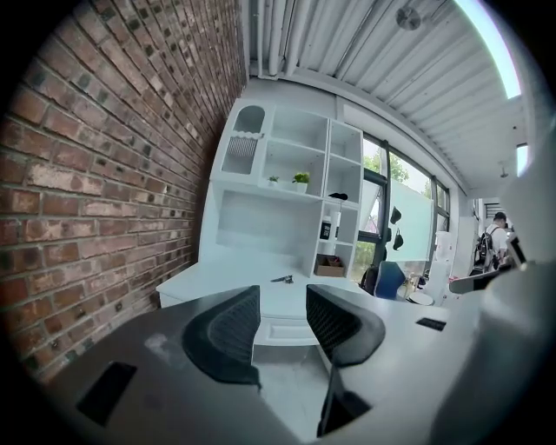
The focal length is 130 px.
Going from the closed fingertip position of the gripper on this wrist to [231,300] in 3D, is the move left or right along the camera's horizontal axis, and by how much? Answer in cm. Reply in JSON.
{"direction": "left", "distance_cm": 3.8}

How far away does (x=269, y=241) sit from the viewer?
1058mm

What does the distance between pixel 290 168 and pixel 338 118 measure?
87.6 centimetres

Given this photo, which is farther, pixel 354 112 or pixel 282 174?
pixel 354 112

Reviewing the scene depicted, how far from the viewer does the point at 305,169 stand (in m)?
1.01

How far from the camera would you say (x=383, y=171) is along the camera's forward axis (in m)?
1.56

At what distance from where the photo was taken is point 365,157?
155.6 cm

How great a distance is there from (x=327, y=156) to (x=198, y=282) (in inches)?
39.41

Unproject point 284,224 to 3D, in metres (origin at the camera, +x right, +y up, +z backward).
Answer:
(0.033, -0.021, -1.070)

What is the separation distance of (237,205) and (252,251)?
1.265ft

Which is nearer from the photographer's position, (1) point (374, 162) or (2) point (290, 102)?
(2) point (290, 102)

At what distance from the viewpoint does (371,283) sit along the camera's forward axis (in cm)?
127.9

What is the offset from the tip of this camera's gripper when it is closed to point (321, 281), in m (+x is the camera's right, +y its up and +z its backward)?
(0.235, -0.301, -0.620)

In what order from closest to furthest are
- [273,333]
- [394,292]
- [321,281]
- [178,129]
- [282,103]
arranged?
[273,333], [178,129], [321,281], [282,103], [394,292]

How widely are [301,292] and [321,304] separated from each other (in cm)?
57.5

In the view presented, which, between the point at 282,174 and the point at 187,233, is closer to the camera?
the point at 187,233

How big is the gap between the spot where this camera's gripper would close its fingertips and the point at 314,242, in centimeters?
71.6

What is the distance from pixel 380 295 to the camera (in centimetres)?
116.1

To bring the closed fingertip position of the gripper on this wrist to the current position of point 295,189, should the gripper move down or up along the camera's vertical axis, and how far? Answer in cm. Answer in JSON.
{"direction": "up", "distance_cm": 25.1}

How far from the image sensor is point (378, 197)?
5.286 feet

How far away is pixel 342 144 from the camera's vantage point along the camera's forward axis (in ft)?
3.32

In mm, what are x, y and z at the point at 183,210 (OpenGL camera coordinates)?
(-566, 67, -666)

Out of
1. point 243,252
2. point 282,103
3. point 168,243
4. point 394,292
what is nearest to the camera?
point 168,243

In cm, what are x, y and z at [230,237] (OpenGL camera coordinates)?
(-40.4, -12.7, -102.1)

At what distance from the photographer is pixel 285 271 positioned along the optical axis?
0.83m

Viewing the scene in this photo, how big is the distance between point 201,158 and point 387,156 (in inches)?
90.33

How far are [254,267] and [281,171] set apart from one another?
2.394ft
